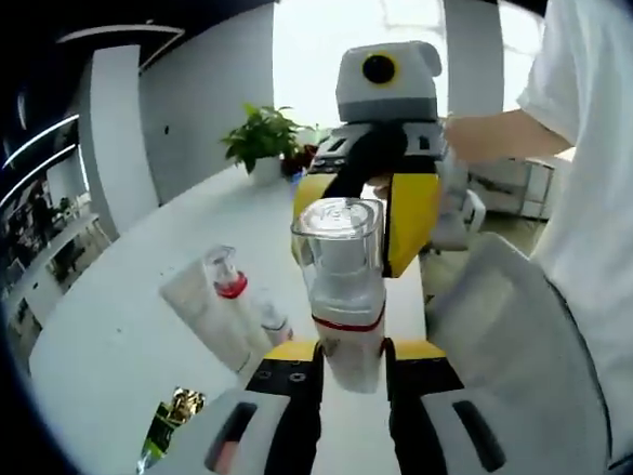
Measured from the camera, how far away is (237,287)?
249 mm

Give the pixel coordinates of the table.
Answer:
(108,353)

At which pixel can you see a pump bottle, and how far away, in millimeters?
(344, 298), 78 millimeters

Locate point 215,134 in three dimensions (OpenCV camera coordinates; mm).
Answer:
(-1207, -1180, 2299)

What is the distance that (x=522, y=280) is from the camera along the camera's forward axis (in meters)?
0.178

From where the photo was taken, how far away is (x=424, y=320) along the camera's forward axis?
0.312 metres

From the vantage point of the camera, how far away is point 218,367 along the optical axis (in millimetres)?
282

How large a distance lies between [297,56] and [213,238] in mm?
2137

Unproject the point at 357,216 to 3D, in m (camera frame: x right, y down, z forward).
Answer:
(0.014, -0.007, 0.076)

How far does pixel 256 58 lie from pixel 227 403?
2675 mm

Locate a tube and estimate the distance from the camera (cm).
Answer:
(209, 317), 20.6 cm

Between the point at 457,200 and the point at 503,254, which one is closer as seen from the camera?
the point at 503,254

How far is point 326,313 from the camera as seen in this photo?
0.271 feet

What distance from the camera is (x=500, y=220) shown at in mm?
1838

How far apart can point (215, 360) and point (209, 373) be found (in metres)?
0.025

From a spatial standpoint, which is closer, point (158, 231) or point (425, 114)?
point (425, 114)

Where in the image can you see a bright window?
(346, 39)

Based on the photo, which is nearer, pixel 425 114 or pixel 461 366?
pixel 425 114

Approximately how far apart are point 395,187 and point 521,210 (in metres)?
2.714

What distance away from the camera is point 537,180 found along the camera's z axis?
4.905 ft

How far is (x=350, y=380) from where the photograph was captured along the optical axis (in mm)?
104
